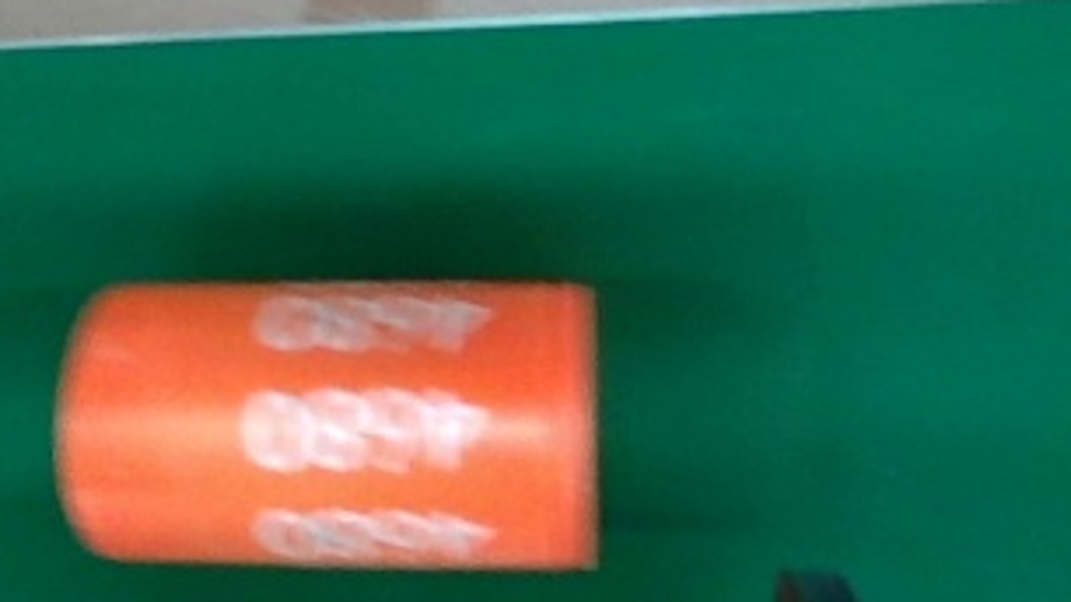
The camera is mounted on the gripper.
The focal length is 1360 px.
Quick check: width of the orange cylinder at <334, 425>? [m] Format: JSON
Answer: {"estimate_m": 0.037}
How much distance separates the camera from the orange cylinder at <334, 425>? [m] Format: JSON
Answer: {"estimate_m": 0.173}
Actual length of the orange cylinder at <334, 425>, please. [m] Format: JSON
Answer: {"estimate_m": 0.071}
